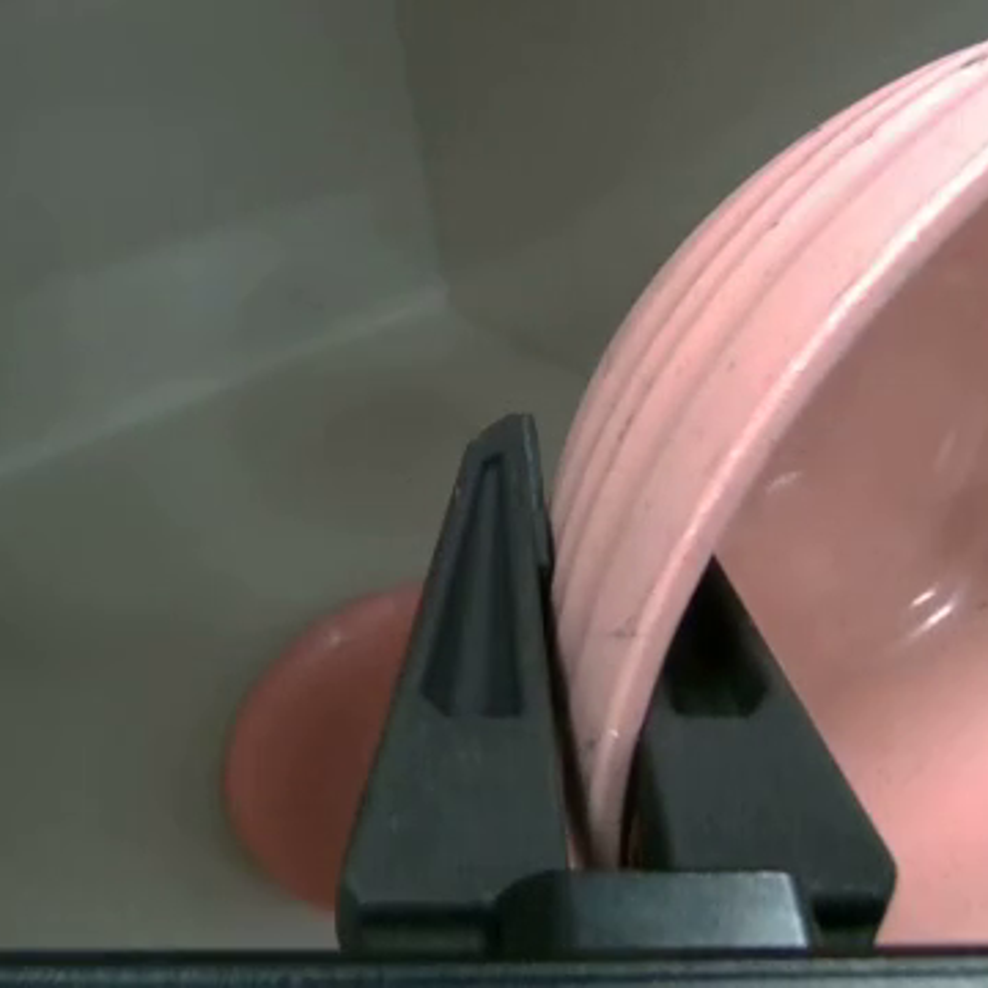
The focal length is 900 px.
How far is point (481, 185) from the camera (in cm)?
60.1
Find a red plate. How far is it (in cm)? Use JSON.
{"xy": [319, 783], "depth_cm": 34.4}
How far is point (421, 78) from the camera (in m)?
0.584
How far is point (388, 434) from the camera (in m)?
0.569
